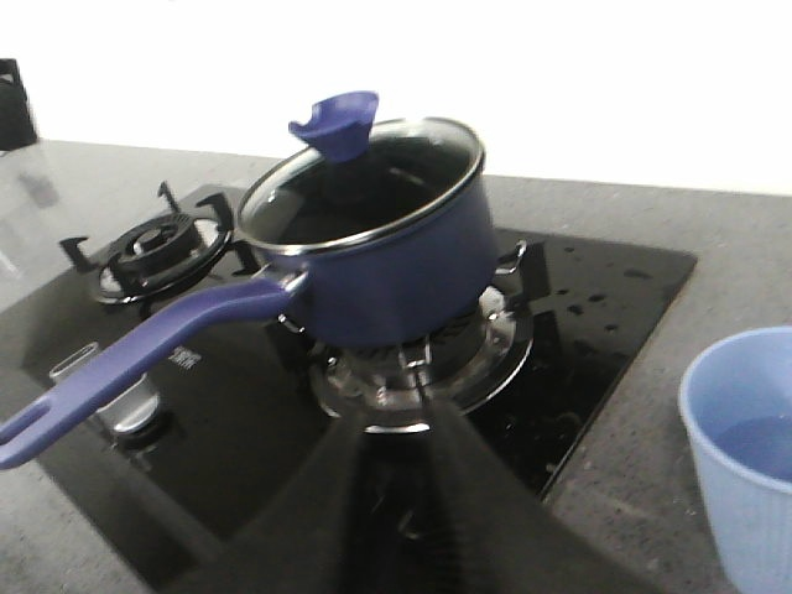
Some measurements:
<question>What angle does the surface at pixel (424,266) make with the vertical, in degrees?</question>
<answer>~2 degrees.</answer>
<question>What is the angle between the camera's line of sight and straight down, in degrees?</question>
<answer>~56 degrees.</answer>
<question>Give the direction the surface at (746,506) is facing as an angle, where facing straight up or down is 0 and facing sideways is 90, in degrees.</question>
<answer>~85 degrees.</answer>
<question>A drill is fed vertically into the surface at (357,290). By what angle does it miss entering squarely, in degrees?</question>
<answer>~90 degrees.</answer>
